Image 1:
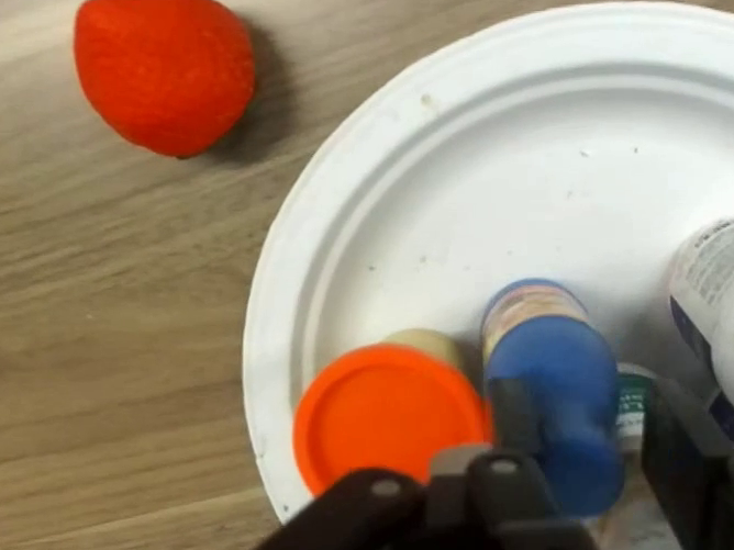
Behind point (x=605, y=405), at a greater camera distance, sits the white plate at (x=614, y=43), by 4.0cm.
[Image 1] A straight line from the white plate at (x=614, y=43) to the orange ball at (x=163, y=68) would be 11.5cm long.
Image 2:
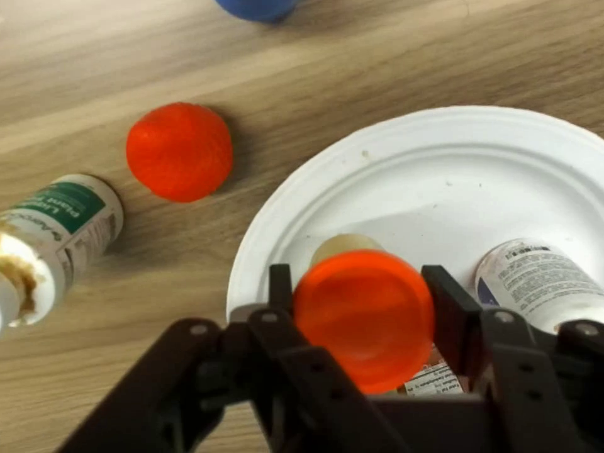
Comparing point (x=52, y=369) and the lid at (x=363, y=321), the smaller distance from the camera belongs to the lid at (x=363, y=321).
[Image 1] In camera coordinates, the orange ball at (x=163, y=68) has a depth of 20.7cm.
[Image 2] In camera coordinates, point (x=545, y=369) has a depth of 9.9cm.
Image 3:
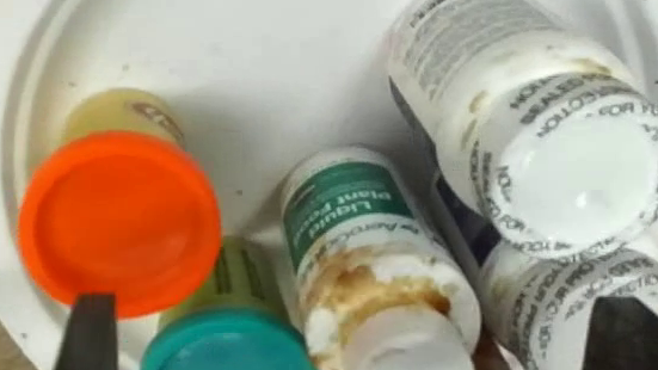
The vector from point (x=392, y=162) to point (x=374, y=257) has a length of 6.4cm.
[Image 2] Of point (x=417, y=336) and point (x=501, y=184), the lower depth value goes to point (x=417, y=336).
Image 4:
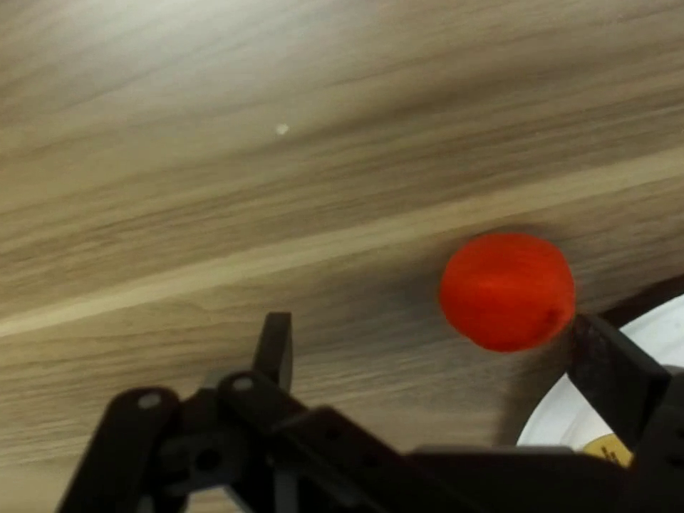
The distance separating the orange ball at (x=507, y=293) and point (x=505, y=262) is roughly 1.0cm.
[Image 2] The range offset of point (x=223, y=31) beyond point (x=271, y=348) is 9.4cm.
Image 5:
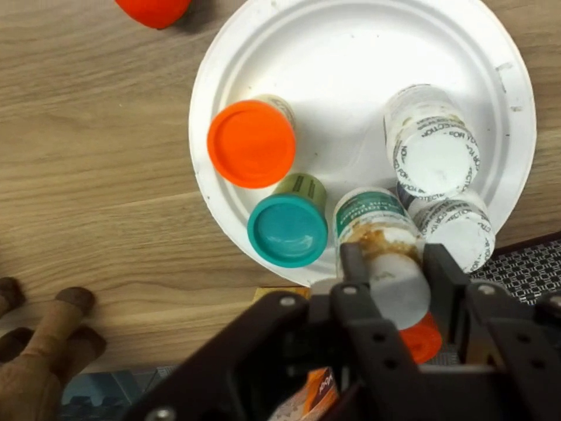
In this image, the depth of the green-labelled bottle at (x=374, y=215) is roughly 19.0cm.
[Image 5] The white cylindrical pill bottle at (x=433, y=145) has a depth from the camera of 19.5cm.
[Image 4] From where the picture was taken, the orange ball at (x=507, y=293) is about 16.3cm away.
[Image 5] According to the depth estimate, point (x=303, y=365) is 12.0cm from the camera.
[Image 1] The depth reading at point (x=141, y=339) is 27.1cm.
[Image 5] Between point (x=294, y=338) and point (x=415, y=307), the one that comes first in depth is point (x=294, y=338).
